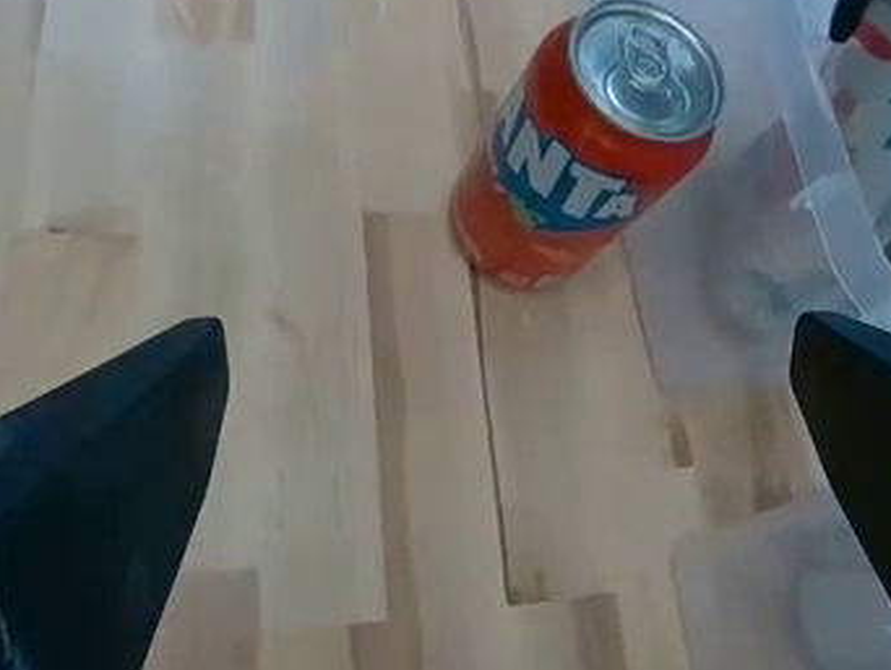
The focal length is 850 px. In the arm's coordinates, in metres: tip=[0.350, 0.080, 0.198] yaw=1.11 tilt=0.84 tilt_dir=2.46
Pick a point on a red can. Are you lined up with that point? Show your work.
Red can: at (597, 139)
Going straight down, the gripper lands at: (332, 533)
Error right in the image ≈ 0.061 m
Error up in the image ≈ 0.105 m
Image right, in the arm's axes = (cos(yaw), sin(yaw)) = (cos(1.11), sin(1.11)) = (0.445, 0.896)
Image up, in the arm's axes = (-sin(yaw), cos(yaw)) = (-0.896, 0.445)
Move = error right × image right + error up × image up = 0.061 × (0.445, 0.896) + 0.105 × (-0.896, 0.445) = (-0.067, 0.101) m
Goal = tip + move = (0.350, 0.080) + (-0.067, 0.101) = (0.283, 0.181) m
Distance to move = √((-0.067)² + 0.101²) = 0.121 m
Lined up (within 0.02 m)? 0.121 ≥ 0.02, so no
